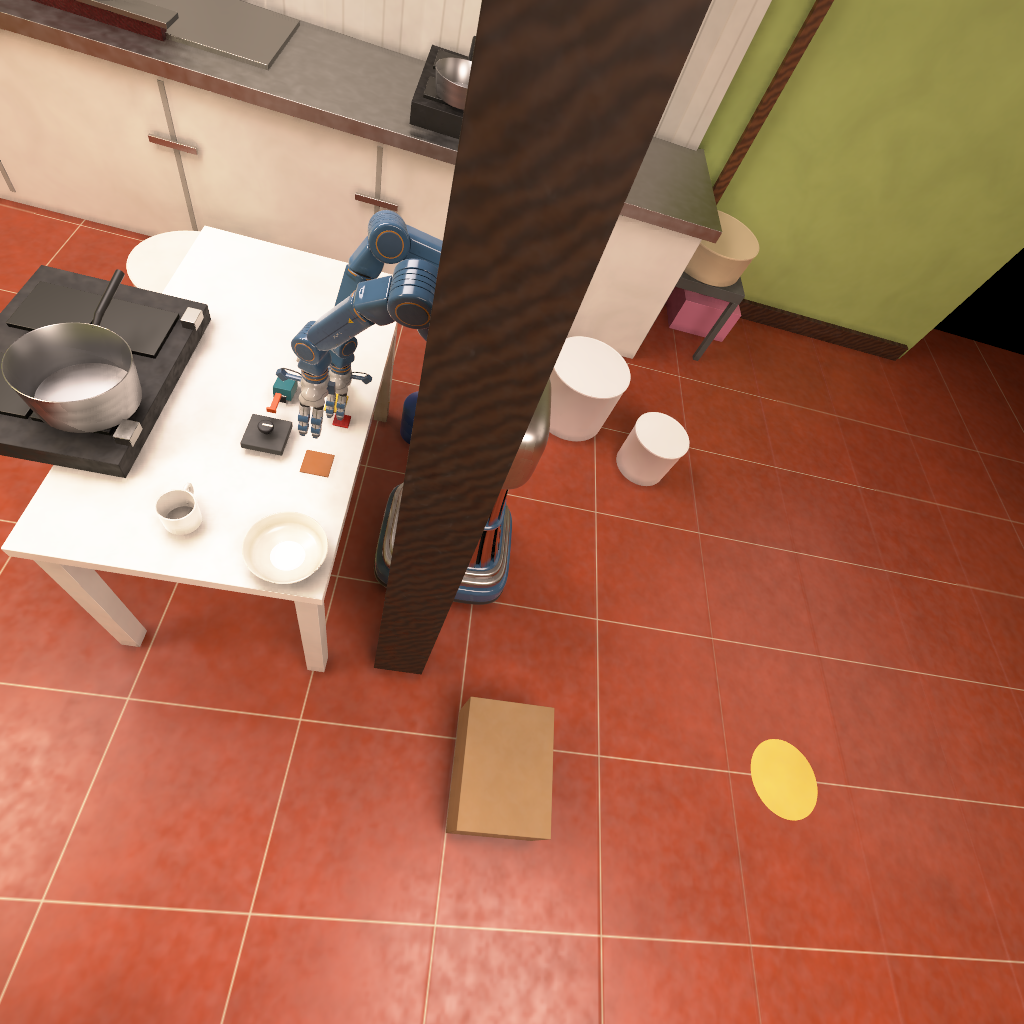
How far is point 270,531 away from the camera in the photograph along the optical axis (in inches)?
57.20

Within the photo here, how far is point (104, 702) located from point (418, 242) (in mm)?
1748

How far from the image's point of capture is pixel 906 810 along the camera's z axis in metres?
2.347

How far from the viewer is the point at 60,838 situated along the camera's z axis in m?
1.641

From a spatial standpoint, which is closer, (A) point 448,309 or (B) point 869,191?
(A) point 448,309

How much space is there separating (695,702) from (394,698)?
1237 mm

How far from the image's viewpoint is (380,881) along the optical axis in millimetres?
1779

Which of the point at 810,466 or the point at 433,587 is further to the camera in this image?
the point at 810,466

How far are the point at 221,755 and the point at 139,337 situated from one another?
1.316 meters

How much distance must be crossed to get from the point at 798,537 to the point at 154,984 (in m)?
3.102

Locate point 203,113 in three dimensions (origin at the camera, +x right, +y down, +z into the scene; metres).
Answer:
(-1.322, -1.707, 2.418)

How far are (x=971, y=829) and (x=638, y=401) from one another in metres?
2.459

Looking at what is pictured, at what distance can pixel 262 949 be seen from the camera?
64.09 inches

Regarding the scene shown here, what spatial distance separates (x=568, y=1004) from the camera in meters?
1.739

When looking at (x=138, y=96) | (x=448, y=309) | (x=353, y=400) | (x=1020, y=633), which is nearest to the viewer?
(x=448, y=309)

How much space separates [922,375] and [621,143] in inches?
182.76

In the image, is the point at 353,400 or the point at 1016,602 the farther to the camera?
the point at 1016,602

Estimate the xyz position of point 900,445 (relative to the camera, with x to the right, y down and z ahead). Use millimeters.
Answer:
(2493, -427, 3622)

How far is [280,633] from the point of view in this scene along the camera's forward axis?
6.839ft

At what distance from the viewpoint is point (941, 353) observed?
171.41 inches

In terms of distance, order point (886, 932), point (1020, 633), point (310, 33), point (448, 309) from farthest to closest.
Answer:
point (1020, 633), point (310, 33), point (886, 932), point (448, 309)

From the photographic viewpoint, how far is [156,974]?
154.8 cm

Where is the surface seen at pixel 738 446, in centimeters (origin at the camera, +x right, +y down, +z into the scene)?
(129.7, -37.5, 323.2)
